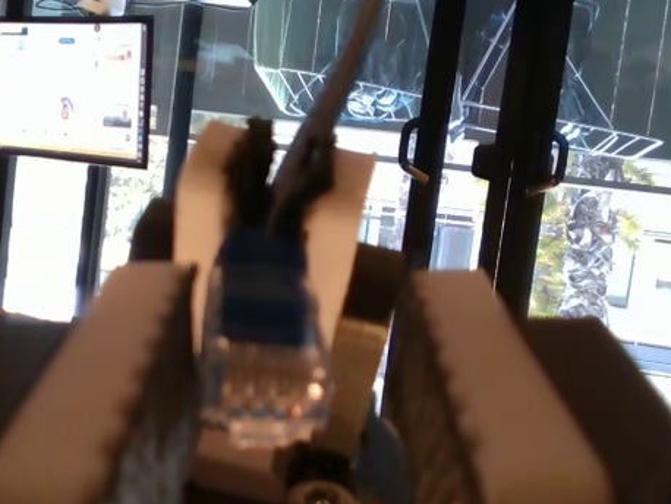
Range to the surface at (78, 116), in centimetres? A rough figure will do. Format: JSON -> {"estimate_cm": 202}
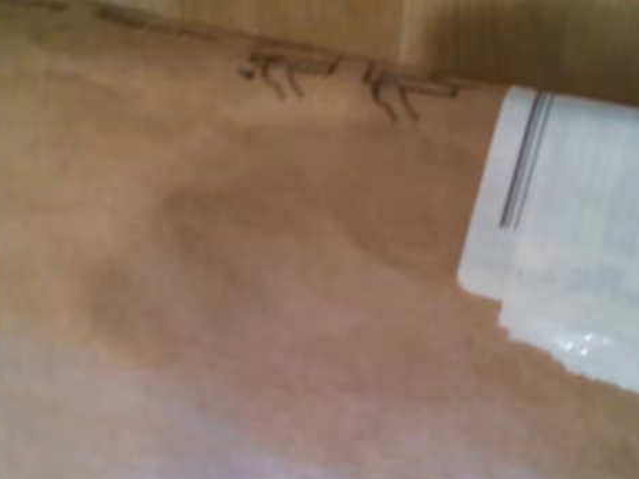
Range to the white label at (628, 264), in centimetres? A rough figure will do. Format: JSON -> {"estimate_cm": 14}
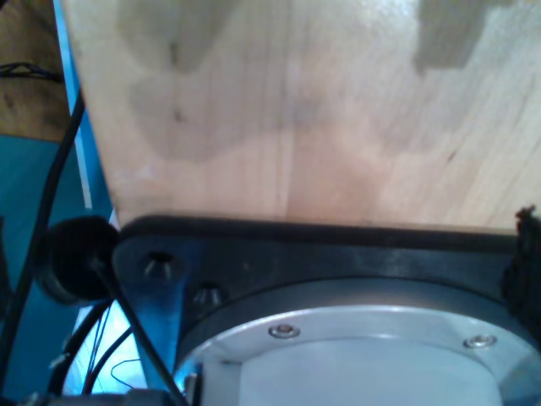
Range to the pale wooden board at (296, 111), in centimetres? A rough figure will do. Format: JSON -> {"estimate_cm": 11}
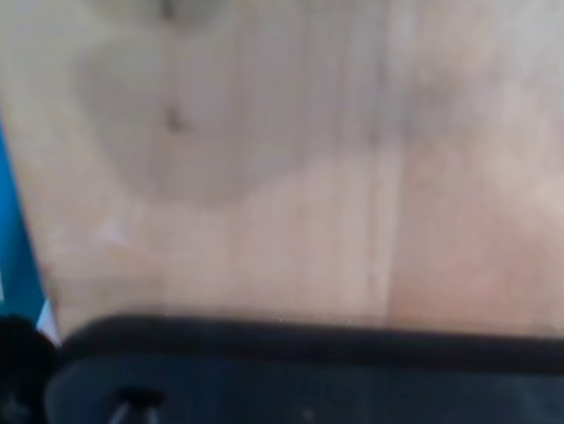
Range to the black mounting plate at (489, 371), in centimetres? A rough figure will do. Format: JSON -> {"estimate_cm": 13}
